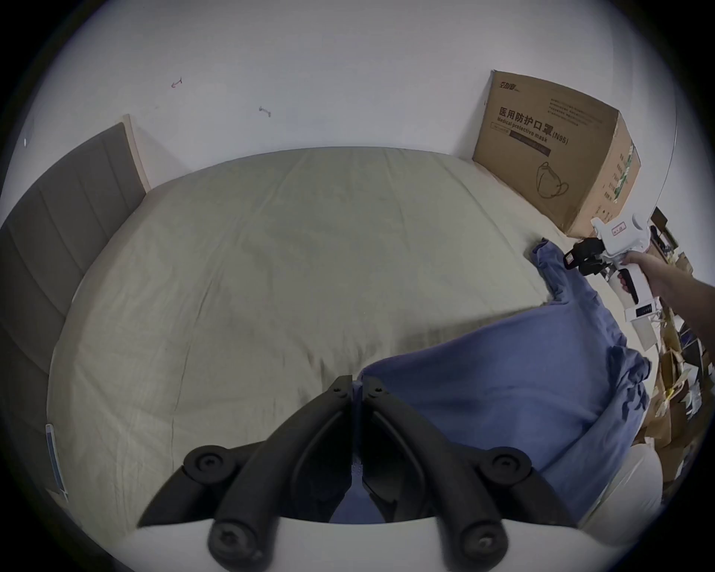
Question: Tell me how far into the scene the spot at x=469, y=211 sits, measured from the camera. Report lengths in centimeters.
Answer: Its depth is about 41.0 cm.

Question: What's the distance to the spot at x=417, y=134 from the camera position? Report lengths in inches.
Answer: About 28.2 in.

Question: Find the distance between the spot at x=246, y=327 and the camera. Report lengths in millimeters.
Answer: Somewhere near 211 mm.

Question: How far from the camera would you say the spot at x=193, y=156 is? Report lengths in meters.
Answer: 0.558 m, roughly.

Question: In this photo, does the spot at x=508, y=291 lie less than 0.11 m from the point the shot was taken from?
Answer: no

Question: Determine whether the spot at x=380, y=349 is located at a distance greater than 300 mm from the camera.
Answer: no

